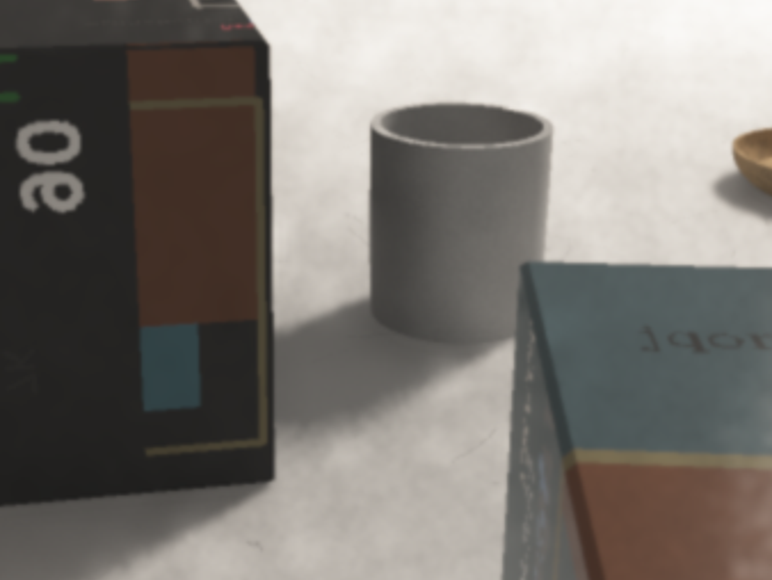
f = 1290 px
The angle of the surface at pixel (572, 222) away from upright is 90°.
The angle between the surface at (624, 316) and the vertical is 90°.
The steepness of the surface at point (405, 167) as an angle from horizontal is 90°.
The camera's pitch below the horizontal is 22°.
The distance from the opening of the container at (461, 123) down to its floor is 3.6 cm.
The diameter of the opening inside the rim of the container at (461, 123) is 3.2 cm.
